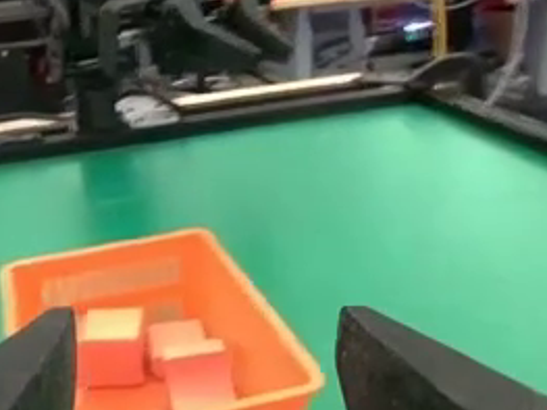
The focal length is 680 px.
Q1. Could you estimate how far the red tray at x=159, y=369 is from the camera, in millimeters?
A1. The depth is 327 millimeters.

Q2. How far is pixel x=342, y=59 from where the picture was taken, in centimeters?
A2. Roughly 312.9 centimeters from the viewpoint.

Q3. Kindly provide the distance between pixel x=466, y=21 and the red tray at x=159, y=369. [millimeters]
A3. roughly 3848 millimeters

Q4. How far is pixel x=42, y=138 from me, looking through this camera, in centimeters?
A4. 66.8 centimeters from the camera.

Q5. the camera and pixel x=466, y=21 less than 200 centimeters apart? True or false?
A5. False.

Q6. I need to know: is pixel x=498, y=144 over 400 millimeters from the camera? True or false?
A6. True.

